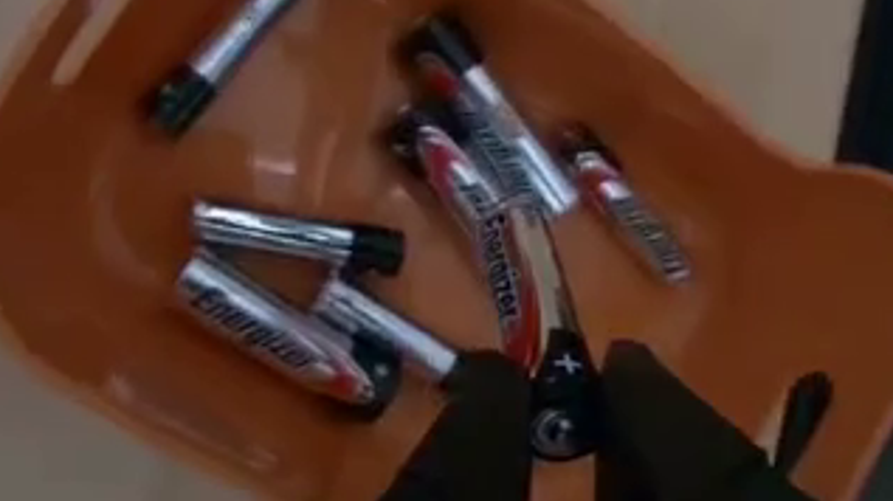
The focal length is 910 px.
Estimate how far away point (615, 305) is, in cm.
20.9
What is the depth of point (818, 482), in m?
0.169
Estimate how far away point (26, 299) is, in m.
0.131
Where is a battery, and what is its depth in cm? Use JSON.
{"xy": [353, 246], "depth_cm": 18.3}
